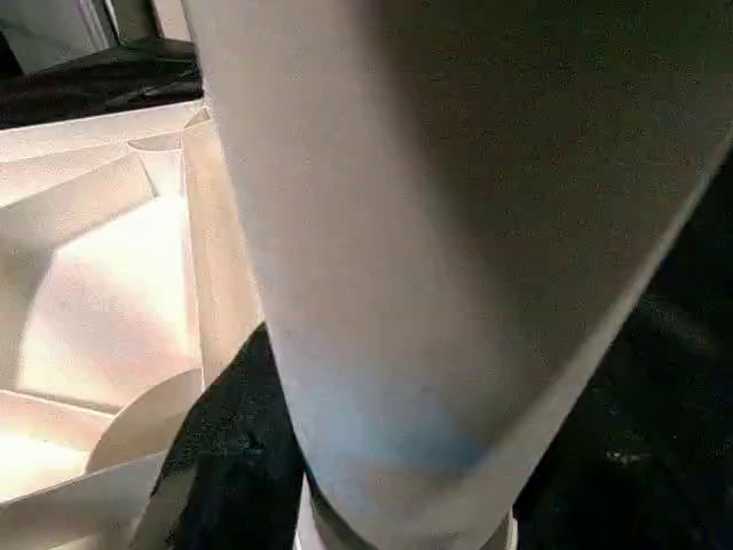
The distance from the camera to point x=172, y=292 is 21.9 centimeters.
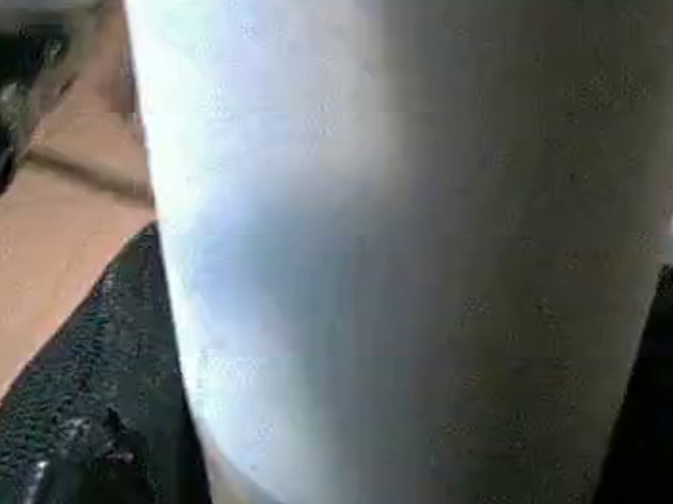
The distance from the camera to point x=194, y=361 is 6.9 centimeters.
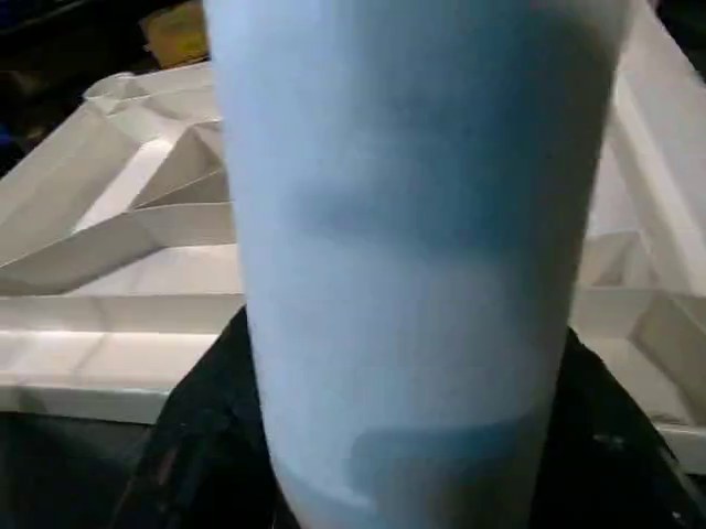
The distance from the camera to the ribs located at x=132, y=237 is 29.2 centimeters.
